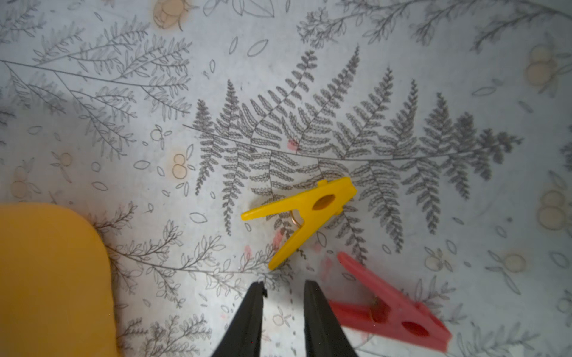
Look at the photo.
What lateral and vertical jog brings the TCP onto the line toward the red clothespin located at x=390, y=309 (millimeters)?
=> Right 47 mm, down 1 mm.
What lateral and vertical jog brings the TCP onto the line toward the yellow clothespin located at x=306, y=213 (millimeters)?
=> Right 10 mm, up 33 mm.
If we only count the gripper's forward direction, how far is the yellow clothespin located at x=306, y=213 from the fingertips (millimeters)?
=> 14 mm.
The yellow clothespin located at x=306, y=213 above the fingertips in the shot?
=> Yes.
